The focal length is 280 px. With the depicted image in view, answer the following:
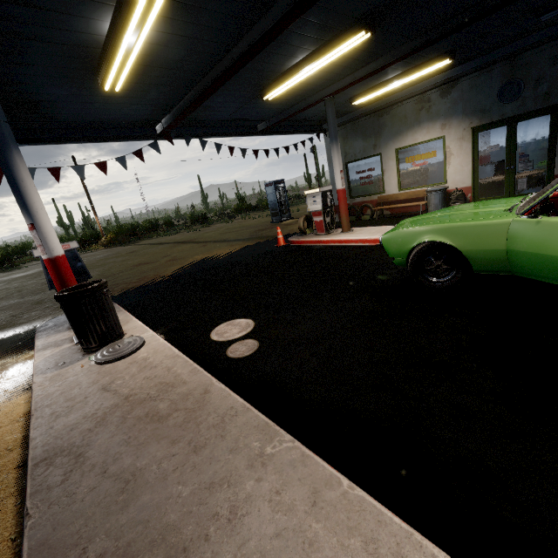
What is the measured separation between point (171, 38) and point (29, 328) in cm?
682

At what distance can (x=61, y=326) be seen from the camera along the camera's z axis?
18.0ft

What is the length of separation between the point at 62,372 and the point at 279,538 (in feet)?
11.6

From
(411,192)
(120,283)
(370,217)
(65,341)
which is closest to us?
(65,341)

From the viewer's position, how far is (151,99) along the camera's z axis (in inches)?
242

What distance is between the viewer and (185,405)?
244 cm

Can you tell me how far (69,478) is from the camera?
6.40 ft

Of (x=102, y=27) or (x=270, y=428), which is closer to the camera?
(x=270, y=428)

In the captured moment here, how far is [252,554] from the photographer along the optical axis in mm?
1312

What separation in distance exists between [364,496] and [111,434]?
6.57 ft

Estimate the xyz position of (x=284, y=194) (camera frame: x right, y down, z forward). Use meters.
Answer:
(0.38, -5.66, 18.78)

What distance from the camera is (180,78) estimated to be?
549 centimetres

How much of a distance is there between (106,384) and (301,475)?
2.46 meters

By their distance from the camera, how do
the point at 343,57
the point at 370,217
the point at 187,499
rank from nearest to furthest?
the point at 187,499
the point at 343,57
the point at 370,217

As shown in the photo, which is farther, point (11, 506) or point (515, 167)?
point (515, 167)

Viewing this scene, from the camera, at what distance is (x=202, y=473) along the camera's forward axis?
5.82ft

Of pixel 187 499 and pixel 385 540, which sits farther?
pixel 187 499

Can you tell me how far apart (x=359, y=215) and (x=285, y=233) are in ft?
11.3

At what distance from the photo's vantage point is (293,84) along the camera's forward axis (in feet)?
21.1

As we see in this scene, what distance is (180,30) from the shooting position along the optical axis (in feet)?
13.3

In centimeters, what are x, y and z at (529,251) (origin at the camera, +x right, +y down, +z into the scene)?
(269, -29, 299)

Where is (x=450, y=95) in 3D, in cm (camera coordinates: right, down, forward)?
(544, -582, 885)

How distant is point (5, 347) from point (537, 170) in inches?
548
